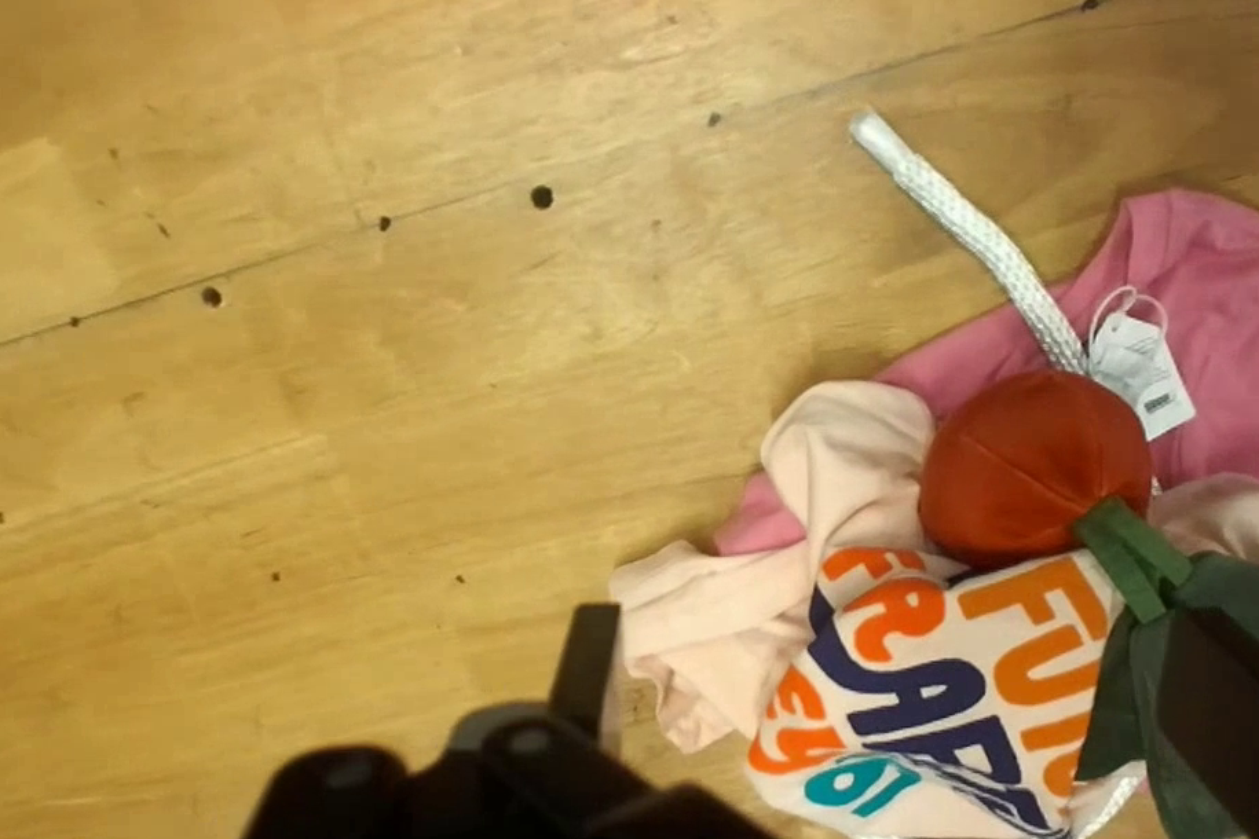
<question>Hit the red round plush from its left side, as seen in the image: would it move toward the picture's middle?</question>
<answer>no</answer>
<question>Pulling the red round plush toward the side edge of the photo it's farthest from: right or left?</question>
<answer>left</answer>
